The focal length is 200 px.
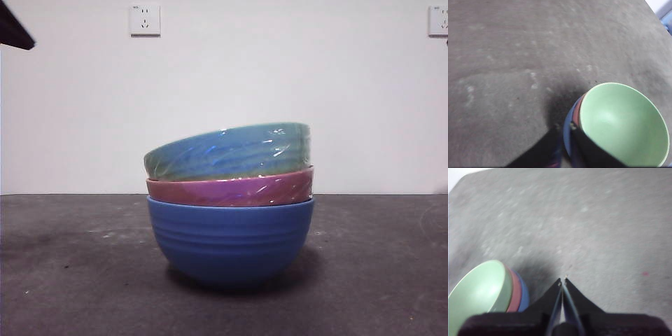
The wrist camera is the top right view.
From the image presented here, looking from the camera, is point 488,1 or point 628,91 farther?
point 488,1

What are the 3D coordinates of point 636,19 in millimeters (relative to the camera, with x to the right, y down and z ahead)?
(310, -262, 832)

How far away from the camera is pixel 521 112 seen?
1.187ft

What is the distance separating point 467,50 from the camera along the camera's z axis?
1.245 ft

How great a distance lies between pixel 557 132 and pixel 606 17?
26.89 inches

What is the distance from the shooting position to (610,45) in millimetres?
633

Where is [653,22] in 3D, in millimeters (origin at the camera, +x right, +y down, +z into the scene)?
(423, -276, 916)

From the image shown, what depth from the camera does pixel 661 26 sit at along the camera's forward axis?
3.060 feet

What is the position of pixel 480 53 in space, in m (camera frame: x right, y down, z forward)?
(-0.149, -0.057, 0.389)

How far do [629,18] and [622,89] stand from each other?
0.551m

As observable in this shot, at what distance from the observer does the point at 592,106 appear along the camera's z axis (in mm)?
376

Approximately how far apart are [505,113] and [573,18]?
385 mm

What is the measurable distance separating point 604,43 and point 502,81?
36.3cm

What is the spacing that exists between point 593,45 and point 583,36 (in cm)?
3.9

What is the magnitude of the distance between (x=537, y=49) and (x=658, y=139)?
0.306 metres

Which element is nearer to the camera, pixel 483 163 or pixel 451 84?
pixel 483 163

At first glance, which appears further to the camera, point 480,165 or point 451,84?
point 451,84

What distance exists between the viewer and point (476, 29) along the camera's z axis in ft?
1.363

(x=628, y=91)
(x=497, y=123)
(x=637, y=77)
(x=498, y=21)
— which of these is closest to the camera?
(x=497, y=123)

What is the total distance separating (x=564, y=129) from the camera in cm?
36.4

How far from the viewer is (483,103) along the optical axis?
1.105ft

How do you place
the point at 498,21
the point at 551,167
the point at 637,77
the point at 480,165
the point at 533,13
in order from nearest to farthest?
the point at 551,167
the point at 480,165
the point at 498,21
the point at 533,13
the point at 637,77

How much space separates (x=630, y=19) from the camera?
807mm
